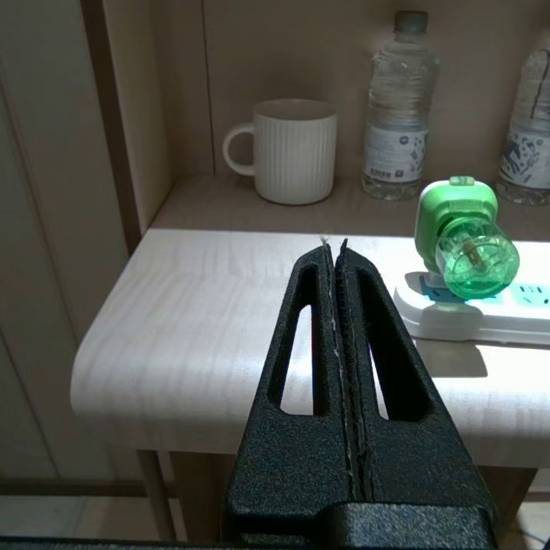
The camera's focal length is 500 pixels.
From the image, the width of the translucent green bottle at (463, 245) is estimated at 0.052 metres.
